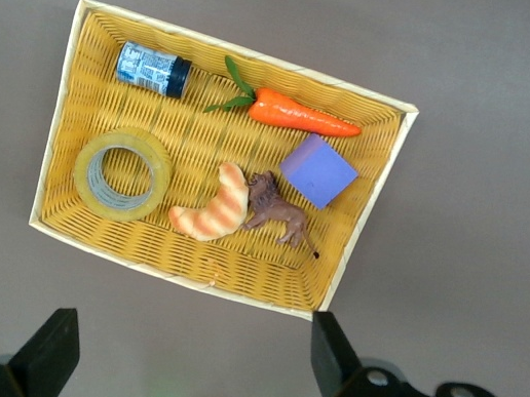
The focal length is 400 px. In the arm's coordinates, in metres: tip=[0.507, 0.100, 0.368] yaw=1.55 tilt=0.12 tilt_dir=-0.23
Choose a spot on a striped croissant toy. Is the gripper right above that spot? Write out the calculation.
Striped croissant toy: at (210, 223)
Where the gripper would land: (221, 157)
Offset right in the image ~ -0.014 m
Offset up in the image ~ -0.077 m
Image right, in the arm's axes = (cos(yaw), sin(yaw)) = (cos(1.55), sin(1.55)) = (0.021, 1.000)
Image up, in the arm's axes = (-sin(yaw), cos(yaw)) = (-1.000, 0.021)
Move = offset right * image right + offset up * image up = -0.014 * (0.021, 1.000) + (-0.077) * (-1.000, 0.021) = (0.077, -0.016) m
Goal = tip + move = (0.507, 0.100) + (0.077, -0.016) = (0.584, 0.084) m
Distance to move = sqrt(0.077**2 + (-0.016)**2) = 0.079 m
Lined up (within 0.02 m)? 0.079 >= 0.02, so no
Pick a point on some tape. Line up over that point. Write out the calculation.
Tape: at (114, 205)
Where the gripper would land: (221, 157)
Offset right in the image ~ -0.133 m
Offset up in the image ~ -0.053 m
Image right, in the arm's axes = (cos(yaw), sin(yaw)) = (cos(1.55), sin(1.55)) = (0.021, 1.000)
Image up, in the arm's axes = (-sin(yaw), cos(yaw)) = (-1.000, 0.021)
Move = offset right * image right + offset up * image up = -0.133 * (0.021, 1.000) + (-0.053) * (-1.000, 0.021) = (0.050, -0.134) m
Goal = tip + move = (0.507, 0.100) + (0.050, -0.134) = (0.557, -0.034) m
Distance to move = sqrt(0.050**2 + (-0.134)**2) = 0.143 m
Lined up before moving (within 0.02 m)? 0.143 >= 0.02, so no
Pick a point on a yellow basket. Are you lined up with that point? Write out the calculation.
Yellow basket: at (244, 267)
Where the gripper would land: (221, 157)
Offset right in the image ~ 0.031 m
Offset up in the image ~ -0.146 m
Image right, in the arm's axes = (cos(yaw), sin(yaw)) = (cos(1.55), sin(1.55)) = (0.021, 1.000)
Image up, in the arm's axes = (-sin(yaw), cos(yaw)) = (-1.000, 0.021)
Move = offset right * image right + offset up * image up = 0.031 * (0.021, 1.000) + (-0.146) * (-1.000, 0.021) = (0.147, 0.028) m
Goal = tip + move = (0.507, 0.100) + (0.147, 0.028) = (0.654, 0.128) m
Distance to move = sqrt(0.147**2 + 0.028**2) = 0.150 m
Lined up (within 0.02 m)? 0.150 >= 0.02, so no
